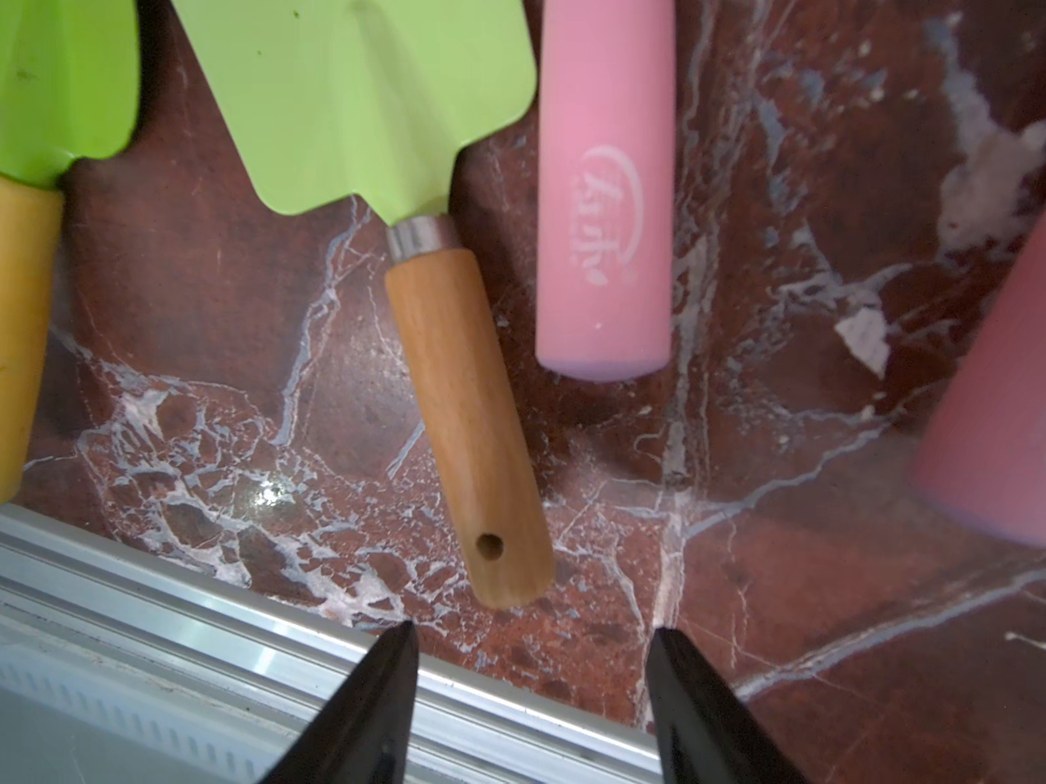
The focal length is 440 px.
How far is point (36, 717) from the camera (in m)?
0.253
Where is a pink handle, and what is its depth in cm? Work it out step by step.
Pixel: (607, 202)
Edges: (538, 190), (673, 191)
Size in pixels = sqrt((673 - 538)^2 + (191 - 190)^2) = 135 px
Actual size ≈ 2.3 cm
Depth = focal length * actual size / size in pixels = 440 * 2.3 / 135 = 7.5 cm
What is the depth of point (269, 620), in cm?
18.4
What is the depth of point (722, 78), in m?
0.092
